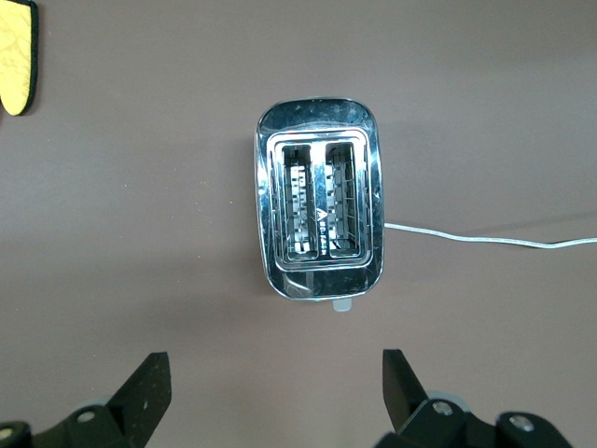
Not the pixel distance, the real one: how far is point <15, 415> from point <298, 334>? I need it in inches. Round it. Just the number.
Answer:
21
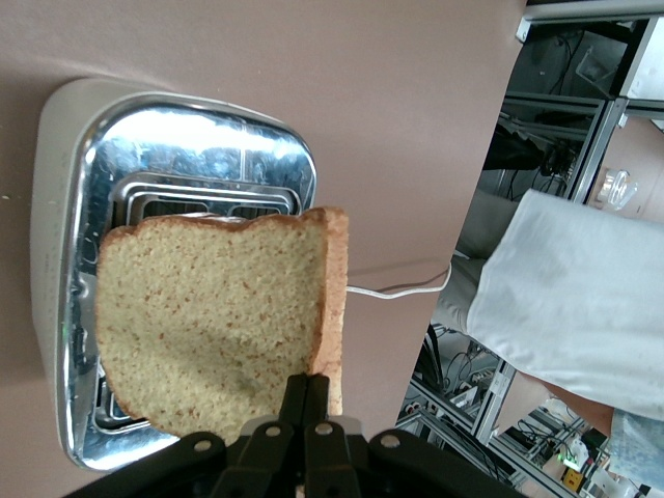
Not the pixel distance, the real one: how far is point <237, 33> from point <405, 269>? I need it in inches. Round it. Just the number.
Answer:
18
